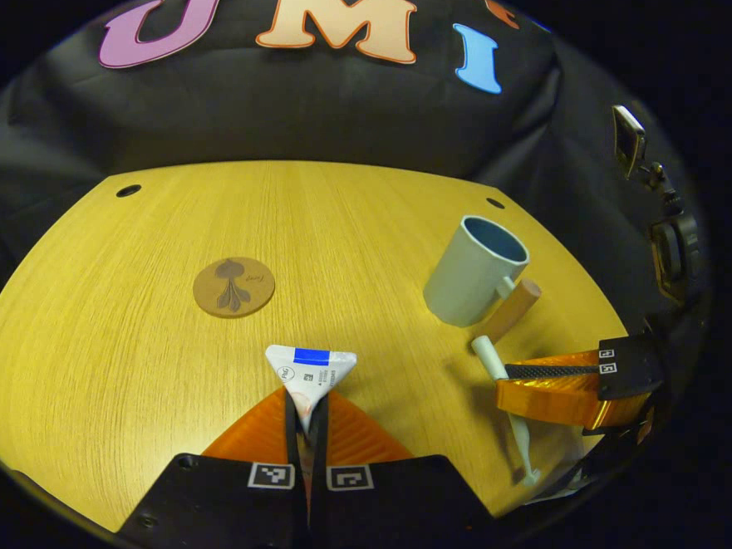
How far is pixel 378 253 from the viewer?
0.35 meters

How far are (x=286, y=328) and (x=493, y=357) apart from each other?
0.18 m

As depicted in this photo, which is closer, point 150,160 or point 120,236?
point 120,236

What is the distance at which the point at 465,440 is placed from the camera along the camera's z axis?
0.577 ft

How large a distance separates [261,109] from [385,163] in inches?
13.49

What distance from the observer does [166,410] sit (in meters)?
0.14

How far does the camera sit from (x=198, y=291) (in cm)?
23.4

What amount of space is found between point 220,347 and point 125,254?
0.22 m

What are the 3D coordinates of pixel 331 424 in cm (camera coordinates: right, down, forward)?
(-1.2, 7.6, 10.0)

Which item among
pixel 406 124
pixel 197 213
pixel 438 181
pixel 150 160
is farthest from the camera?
pixel 438 181

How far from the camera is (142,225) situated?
293 mm

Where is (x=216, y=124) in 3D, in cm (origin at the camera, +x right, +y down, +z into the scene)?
(-29.7, -37.9, 42.0)

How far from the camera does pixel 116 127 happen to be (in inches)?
11.46

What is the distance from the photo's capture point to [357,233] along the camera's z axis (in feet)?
1.24

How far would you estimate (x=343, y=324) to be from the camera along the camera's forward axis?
0.802 feet

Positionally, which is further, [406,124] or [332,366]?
[406,124]

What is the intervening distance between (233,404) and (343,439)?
121 mm
